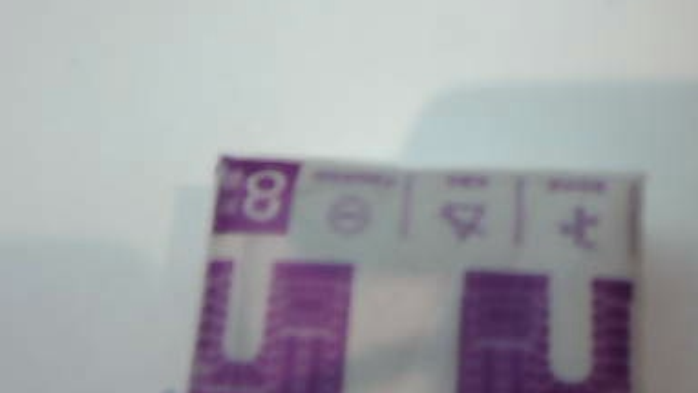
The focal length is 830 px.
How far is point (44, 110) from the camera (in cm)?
13.7
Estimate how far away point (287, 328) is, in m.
0.094
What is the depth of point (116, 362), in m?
0.124
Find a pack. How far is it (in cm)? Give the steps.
Pixel: (423, 370)
Edge pixels: (192, 362), (636, 362)
Apparent span = 636 - 192 = 444 px
True span ≈ 5.0 cm
Depth = focal length · true span / apparent span = 830 · 5.0 / 444 = 9.3 cm
